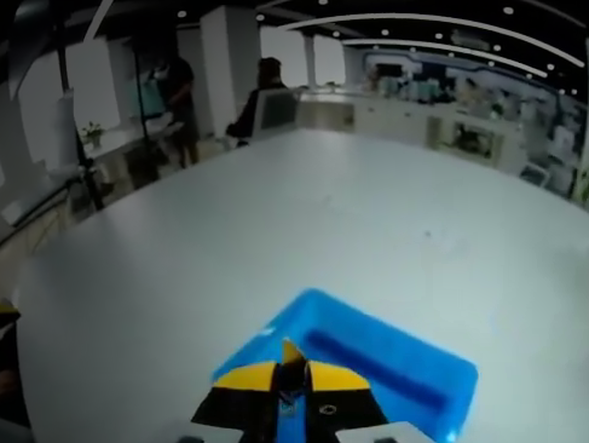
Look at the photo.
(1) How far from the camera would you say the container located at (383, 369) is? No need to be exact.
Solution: 0.19 meters
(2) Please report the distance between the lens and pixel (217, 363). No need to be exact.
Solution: 0.21 meters
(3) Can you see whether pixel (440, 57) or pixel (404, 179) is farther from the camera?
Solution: Pixel (440, 57)
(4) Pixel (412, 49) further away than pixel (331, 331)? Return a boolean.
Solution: True
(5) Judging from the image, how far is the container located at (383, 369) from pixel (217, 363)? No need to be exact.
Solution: 0.16 meters
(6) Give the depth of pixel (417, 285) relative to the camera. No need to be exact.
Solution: 0.29 meters
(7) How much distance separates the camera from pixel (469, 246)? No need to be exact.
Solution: 0.34 meters
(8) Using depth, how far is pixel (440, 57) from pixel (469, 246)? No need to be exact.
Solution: 5.53 meters
